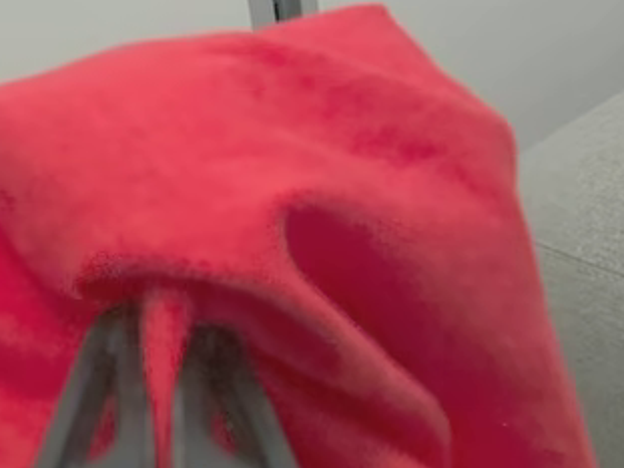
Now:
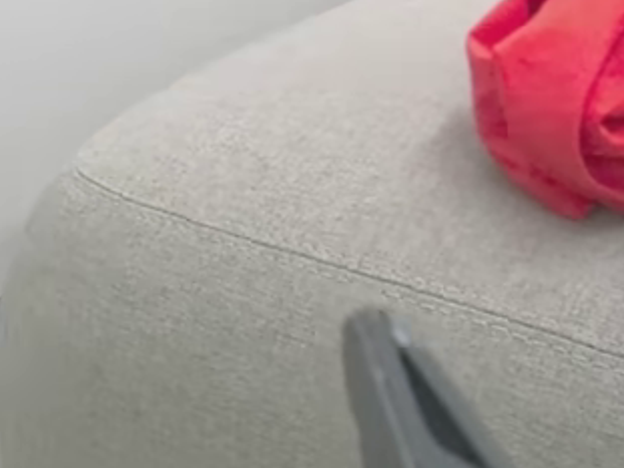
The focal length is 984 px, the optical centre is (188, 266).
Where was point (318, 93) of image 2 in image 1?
out of view
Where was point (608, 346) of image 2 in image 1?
out of view
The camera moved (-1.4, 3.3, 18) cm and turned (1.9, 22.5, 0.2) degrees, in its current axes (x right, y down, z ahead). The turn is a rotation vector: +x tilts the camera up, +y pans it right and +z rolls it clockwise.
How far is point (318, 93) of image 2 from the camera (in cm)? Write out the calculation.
Same point in image 1: out of view, so can't triangulate
Depth by eye: about 47.0 cm
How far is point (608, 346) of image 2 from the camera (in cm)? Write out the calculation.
Same point in image 1: out of view, so can't triangulate
Depth by eye: about 32.3 cm
